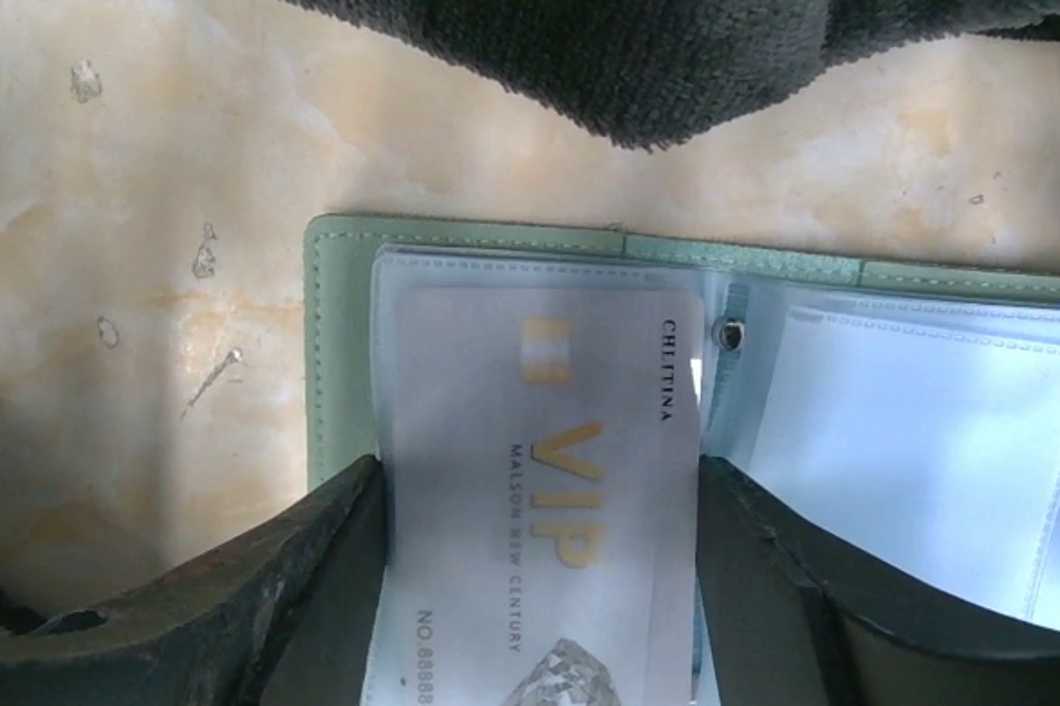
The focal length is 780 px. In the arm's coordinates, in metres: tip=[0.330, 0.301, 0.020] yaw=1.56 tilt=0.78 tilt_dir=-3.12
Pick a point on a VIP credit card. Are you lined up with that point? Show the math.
VIP credit card: pixel (540, 439)
Where the gripper would land, going straight down: (544, 469)
Offset right in the picture ~ 0.000 m
Offset up in the picture ~ 0.009 m
Picture right, in the arm's axes = (cos(yaw), sin(yaw)) = (cos(1.56), sin(1.56)) = (0.011, 1.000)
Picture up, in the arm's axes = (-sin(yaw), cos(yaw)) = (-1.000, 0.011)
Move = offset right * picture right + offset up * picture up = 0.000 * (0.011, 1.000) + 0.009 * (-1.000, 0.011) = (-0.009, 0.000) m
Target = tip + move = (0.330, 0.301) + (-0.009, 0.000) = (0.321, 0.301) m
Length of the move = sqrt((-0.009)**2 + 0.000**2) = 0.009 m
Lined up (within 0.02 m)? 0.009 < 0.02, so yes
